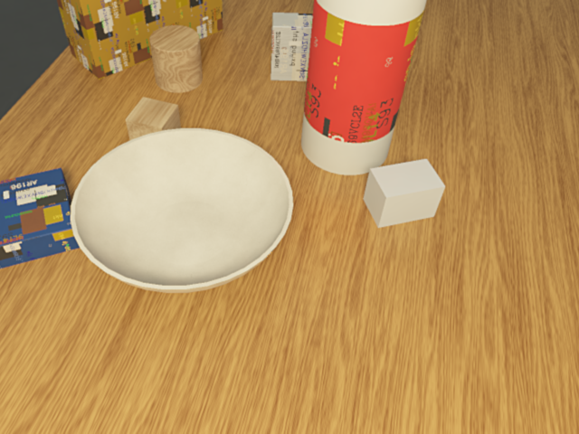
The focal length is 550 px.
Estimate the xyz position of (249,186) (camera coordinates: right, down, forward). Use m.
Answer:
(-0.035, -0.027, 0.485)

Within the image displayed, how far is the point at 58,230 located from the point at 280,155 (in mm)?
216

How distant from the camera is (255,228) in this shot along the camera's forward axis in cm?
46.2

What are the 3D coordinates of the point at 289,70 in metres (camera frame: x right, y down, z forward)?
(0.001, -0.163, 0.612)

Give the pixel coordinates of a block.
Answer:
(403,193)

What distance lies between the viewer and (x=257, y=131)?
0.56 meters

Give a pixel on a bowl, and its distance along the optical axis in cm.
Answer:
(182, 210), 48.0 cm

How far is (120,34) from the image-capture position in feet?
1.94

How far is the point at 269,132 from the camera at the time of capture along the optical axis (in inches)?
22.12

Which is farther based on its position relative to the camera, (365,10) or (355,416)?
(365,10)

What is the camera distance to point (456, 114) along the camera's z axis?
59.8 cm

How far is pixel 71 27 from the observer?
58.9cm

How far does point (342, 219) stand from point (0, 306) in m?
0.28

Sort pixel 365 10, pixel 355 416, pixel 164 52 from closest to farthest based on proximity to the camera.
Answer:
1. pixel 355 416
2. pixel 365 10
3. pixel 164 52

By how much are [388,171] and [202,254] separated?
174mm

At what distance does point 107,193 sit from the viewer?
46.1 centimetres

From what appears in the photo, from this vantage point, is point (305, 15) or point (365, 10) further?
point (305, 15)

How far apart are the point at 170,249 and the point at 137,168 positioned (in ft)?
0.27

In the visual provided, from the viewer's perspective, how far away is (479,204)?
51.0cm

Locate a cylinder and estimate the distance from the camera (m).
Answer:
[176,58], 0.565 m
